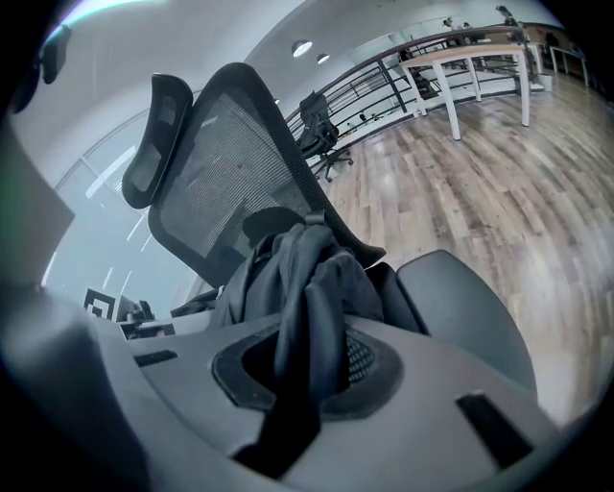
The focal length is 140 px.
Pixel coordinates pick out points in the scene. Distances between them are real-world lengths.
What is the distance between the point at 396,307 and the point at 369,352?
0.288 m

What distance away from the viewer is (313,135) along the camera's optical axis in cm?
151.3

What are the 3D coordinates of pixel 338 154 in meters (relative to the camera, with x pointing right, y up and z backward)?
(0.396, 1.275, -1.886)

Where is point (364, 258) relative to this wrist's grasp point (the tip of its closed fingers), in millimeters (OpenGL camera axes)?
(127, 16, -207)

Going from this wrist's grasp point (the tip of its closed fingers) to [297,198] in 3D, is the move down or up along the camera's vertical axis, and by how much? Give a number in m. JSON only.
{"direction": "up", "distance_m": 0.132}

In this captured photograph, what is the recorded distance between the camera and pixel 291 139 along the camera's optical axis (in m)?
0.197

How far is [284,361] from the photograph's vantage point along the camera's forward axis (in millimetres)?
75

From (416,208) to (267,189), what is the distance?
3.213 ft

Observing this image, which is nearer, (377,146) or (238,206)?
(238,206)

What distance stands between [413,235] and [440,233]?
0.511 feet

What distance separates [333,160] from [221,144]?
6.366 ft

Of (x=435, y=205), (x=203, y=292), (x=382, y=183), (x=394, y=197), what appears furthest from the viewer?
(x=382, y=183)

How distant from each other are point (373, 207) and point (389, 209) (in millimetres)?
142

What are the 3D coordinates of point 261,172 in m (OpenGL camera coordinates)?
(-0.086, 0.122, -0.231)

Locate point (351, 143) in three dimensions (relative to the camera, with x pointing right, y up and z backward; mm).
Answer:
(634, 1532, -1948)

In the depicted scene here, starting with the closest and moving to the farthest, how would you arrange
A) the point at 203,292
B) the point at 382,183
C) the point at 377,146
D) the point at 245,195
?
the point at 245,195 < the point at 203,292 < the point at 382,183 < the point at 377,146

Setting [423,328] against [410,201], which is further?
[410,201]

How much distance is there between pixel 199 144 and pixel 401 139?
6.322 feet

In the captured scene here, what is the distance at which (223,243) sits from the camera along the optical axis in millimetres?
321

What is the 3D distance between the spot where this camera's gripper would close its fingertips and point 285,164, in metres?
0.217

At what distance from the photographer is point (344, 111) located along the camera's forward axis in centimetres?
174.4

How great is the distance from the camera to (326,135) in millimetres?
1498

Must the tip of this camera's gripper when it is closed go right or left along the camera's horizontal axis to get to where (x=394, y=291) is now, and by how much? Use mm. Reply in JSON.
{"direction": "right", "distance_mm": 206}

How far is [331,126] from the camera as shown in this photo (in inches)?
59.06

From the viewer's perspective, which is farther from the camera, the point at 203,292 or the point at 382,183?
the point at 382,183

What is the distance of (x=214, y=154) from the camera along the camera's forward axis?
215 millimetres

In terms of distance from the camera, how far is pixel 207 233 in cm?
31.2
